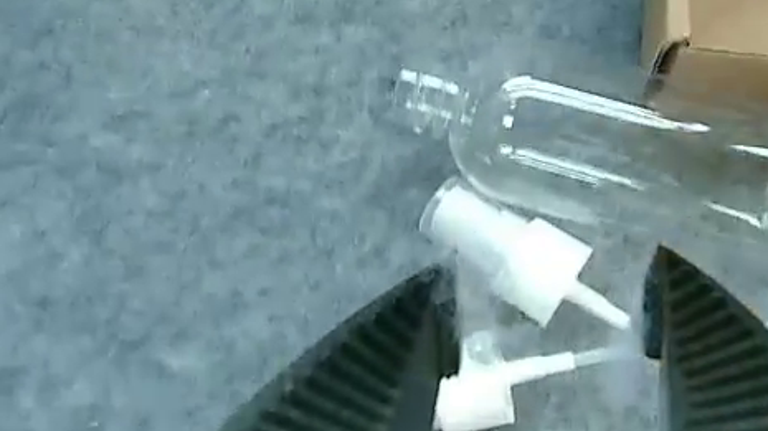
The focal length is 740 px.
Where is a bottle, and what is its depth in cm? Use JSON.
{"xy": [585, 154], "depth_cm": 20.6}
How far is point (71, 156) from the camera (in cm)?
20.9
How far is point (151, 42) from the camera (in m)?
0.22
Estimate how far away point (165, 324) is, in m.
0.20
